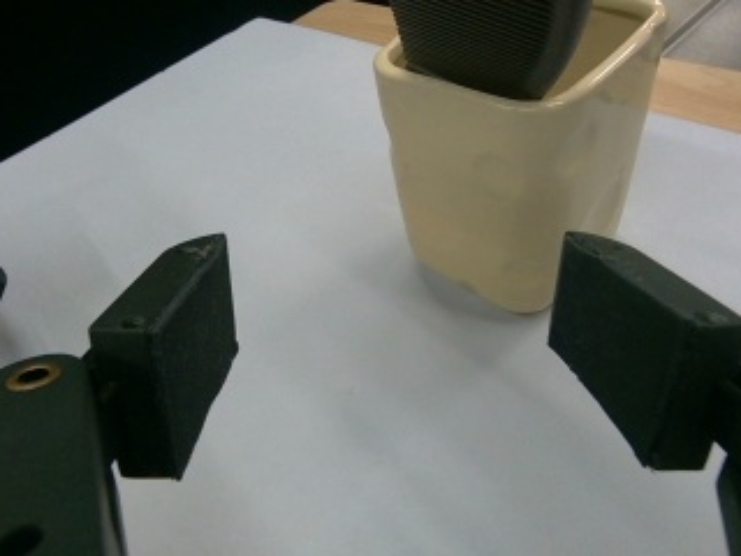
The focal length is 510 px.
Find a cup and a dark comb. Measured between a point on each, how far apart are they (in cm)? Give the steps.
Cup: at (512, 167), depth ≈ 16.5 cm
Dark comb: at (494, 45), depth ≈ 14.1 cm
Difference in the image plane ≈ 3.2 cm
Depth difference = 16.5 - 14.1 = 2.4 cm
Total distance = √(difference in the image plane² + depth difference²) = √(3.2² + 2.4²) = 4.0 cm
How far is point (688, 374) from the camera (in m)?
0.073
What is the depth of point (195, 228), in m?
0.322
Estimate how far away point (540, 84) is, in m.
0.144
